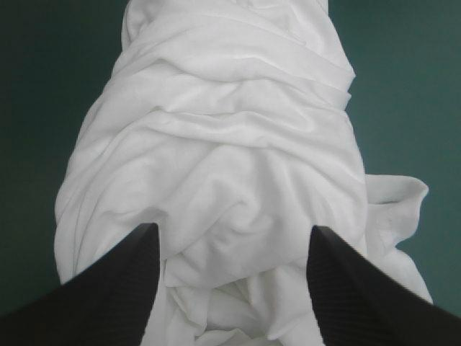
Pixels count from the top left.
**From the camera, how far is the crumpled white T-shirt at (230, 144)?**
Approximately 0.202 m.

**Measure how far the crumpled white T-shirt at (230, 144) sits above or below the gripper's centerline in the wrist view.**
Up 0.008 m.

